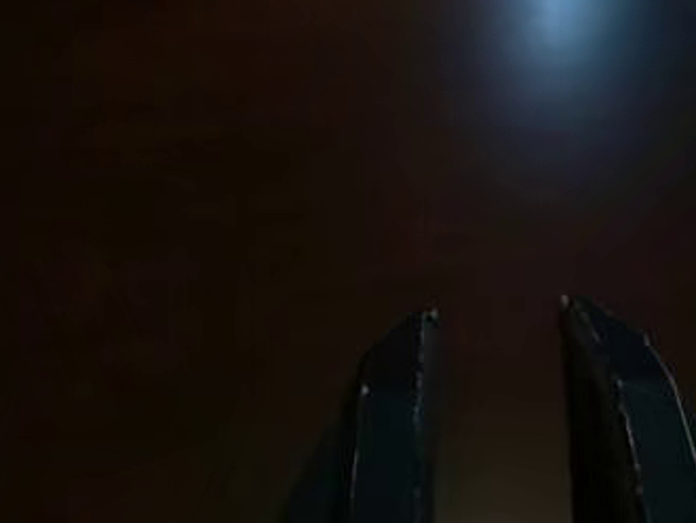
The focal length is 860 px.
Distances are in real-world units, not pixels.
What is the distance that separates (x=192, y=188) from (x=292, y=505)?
0.17 m

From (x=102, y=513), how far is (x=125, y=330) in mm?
45

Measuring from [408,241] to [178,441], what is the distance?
2.92 inches

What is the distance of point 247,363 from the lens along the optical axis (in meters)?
0.20

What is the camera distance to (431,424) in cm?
8.4

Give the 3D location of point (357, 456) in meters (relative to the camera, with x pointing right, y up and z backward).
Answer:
(0.001, -0.017, -0.079)

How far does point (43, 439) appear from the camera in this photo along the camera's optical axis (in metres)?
0.20

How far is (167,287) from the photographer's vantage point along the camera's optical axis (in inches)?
8.65

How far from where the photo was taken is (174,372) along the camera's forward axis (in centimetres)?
20.4

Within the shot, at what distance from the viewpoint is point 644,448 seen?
0.07 m

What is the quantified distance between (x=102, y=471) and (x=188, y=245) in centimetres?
6.2

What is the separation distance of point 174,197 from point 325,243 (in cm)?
4.5

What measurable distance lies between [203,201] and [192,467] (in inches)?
3.01

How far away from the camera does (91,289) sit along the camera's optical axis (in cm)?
22.1

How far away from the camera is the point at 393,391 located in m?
0.09

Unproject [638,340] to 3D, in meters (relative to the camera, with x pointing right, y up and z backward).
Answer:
(0.031, -0.008, -0.090)

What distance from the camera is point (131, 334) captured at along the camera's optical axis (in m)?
0.21

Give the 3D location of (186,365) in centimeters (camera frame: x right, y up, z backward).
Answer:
(-3.7, -2.4, -20.5)
